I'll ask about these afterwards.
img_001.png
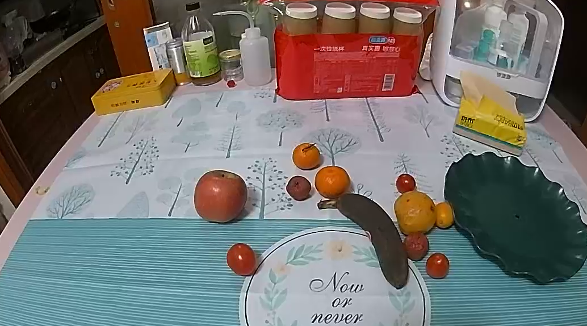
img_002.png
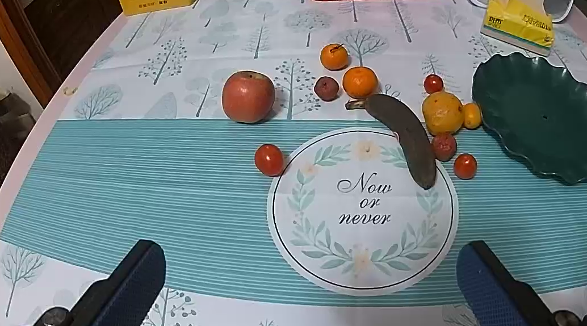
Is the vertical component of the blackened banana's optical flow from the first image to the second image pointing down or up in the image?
Up
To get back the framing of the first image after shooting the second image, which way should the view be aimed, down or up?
Up
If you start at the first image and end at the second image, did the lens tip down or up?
Down
